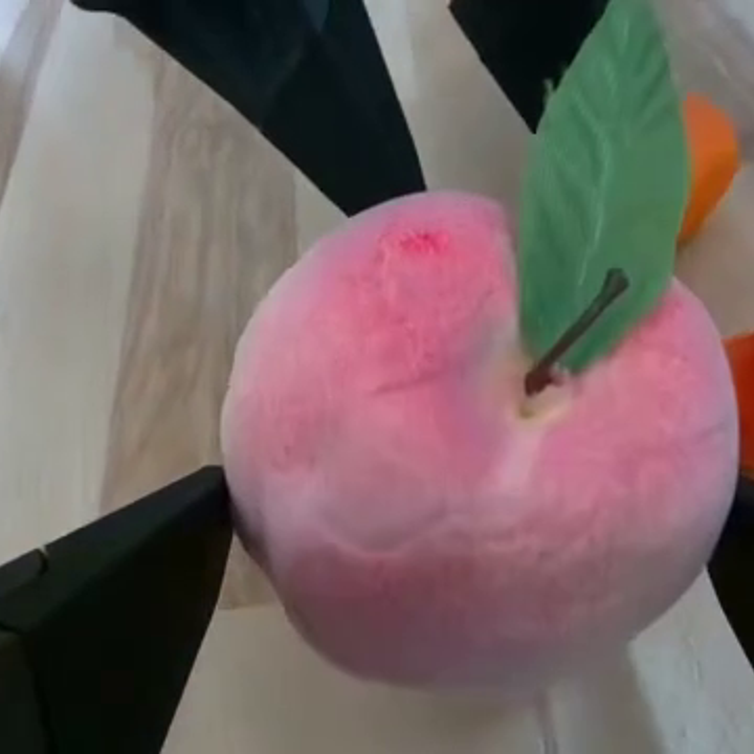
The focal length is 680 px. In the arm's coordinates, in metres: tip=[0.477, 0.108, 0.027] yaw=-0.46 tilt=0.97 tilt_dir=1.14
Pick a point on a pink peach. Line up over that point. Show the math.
Pink peach: at (478, 453)
Spot straight below the gripper: (473, 498)
Gap right in the picture ≈ 0.000 m
Gap up in the picture ≈ -0.010 m (measured in the arm's xy plane; from this camera angle, the point appears above the landing spot)
Picture right, in the arm's axes = (cos(yaw), sin(yaw)) = (cos(-0.46), sin(-0.46)) = (0.896, -0.444)
Picture up, in the arm's axes = (-sin(yaw), cos(yaw)) = (0.444, 0.896)
Move = gap right · picture right + gap up · picture up = 0.000 · (0.896, -0.444) + (-0.010) · (0.444, 0.896) = (-0.004, -0.009) m
Target = tip + move = (0.477, 0.108) + (-0.004, -0.009) = (0.473, 0.099) m
Distance to move = √((-0.004)² + (-0.009)²) = 0.010 m
Already lined up (within 0.02 m)? 0.010 < 0.02, so yes
